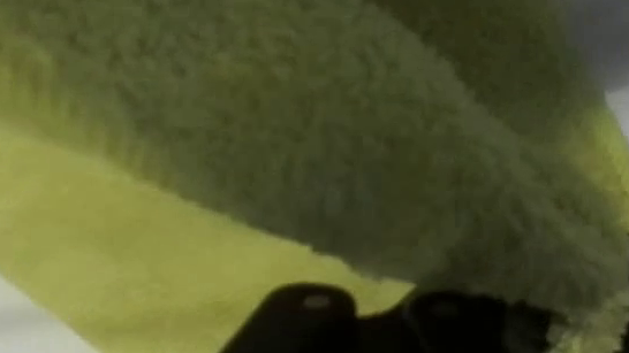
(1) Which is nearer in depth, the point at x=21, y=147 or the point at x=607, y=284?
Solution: the point at x=607, y=284
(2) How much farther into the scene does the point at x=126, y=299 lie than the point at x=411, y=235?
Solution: 66 mm
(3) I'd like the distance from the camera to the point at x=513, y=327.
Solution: 119 mm
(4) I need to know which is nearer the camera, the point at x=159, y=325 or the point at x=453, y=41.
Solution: the point at x=453, y=41
